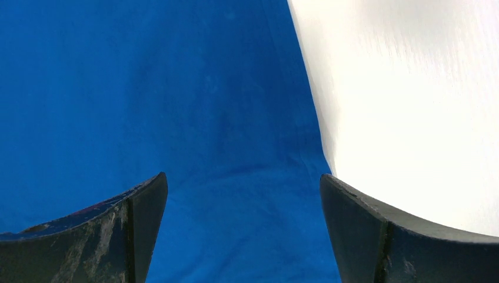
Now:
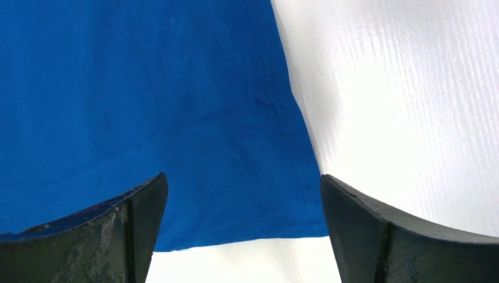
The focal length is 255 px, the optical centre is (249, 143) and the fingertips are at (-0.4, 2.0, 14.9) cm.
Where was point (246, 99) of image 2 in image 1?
[277, 156]
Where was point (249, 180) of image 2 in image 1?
[275, 230]
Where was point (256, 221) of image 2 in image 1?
[280, 270]
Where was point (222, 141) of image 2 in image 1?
[251, 193]
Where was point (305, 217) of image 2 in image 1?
[329, 268]
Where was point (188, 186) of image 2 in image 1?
[214, 232]
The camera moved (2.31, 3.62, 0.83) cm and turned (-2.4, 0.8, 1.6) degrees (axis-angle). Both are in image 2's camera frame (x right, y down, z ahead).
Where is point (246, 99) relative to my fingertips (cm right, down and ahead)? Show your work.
In image 1: (277, 156)
Lens distortion: small
With the camera's turn undone = (277, 156) rotated by (2.4, -0.8, -1.6) degrees = (274, 145)
Disparity in y = 145 - 99 = 46 px
Pixels from centre = 145 - 143 = 2 px
Depth = (focal length · move down - pixels from centre · move ahead) / disparity = (255 · 3.62 - 2 · 0.83) / 46 = (923.1 - 1.66) / 46 = 921.44 / 46 = 20.0 cm
Right of the camera = (x - centre x) · depth / focal length = (246 - 249) · 20.0 / 255 = -0.2 cm
Down from the camera = (y - centre y) · depth / focal length = (99 - 143) · 20.0 / 255 = -3.5 cm
From the fingertips = (right, down, depth) - fingertips = (-0.2, -3.5, 20.0) - (-0.4, 2.0, 14.9) = (0.2, -5.5, 5.1) cm
Would the fingertips close on that exact spot? no
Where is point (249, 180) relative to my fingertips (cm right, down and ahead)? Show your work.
In image 1: (275, 230)
Lens distortion: small
With the camera's turn undone = (275, 230) rotated by (2.4, -0.8, -1.6) degrees = (273, 217)
Disparity in y = 217 - 180 = 37 px
Pixels from centre = 217 - 143 = 74 px
Depth = (focal length · move down - pixels from centre · move ahead) / disparity = (255 · 3.62 - 74 · 0.83) / 37 = (923.1 - 61.42) / 37 = 861.68 / 37 = 23.3 cm
Right of the camera = (x - centre x) · depth / focal length = (249 - 249) · 23.3 / 255 = 0.0 cm
Down from the camera = (y - centre y) · depth / focal length = (180 - 143) · 23.3 / 255 = 3.4 cm
From the fingertips = (right, down, depth) - fingertips = (0.0, 3.4, 23.3) - (-0.4, 2.0, 14.9) = (0.4, 1.4, 8.4) cm
Would the fingertips close on that exact spot? no
